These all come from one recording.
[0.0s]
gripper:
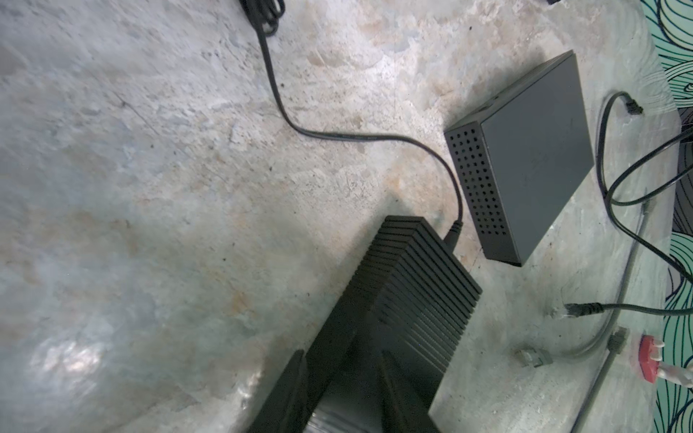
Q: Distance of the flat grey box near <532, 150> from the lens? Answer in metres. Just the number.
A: 0.176
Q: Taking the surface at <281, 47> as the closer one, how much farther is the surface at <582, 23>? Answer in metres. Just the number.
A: 0.165
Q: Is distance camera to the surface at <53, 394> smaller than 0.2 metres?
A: Yes.
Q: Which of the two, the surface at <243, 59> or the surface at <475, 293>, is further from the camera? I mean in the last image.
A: surface at <475, 293>
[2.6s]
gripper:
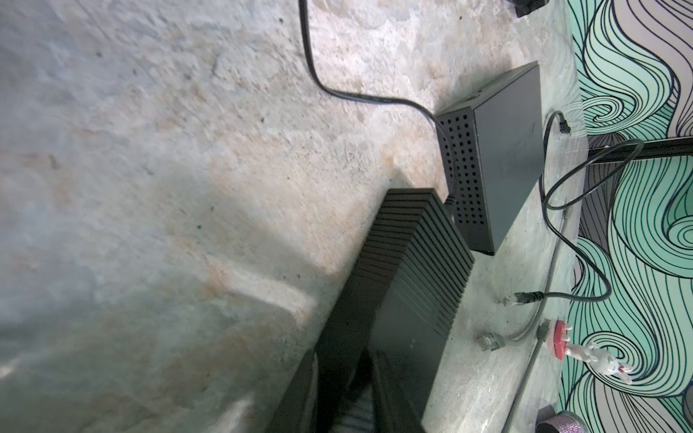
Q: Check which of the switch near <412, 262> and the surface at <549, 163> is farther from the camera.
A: surface at <549, 163>
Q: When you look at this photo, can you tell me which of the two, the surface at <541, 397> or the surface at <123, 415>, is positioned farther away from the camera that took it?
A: surface at <541, 397>
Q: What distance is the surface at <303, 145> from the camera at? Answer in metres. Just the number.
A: 0.101
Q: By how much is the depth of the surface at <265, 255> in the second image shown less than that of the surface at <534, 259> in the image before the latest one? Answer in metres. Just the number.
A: 0.138
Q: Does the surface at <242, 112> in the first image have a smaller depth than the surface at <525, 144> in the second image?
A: Yes.
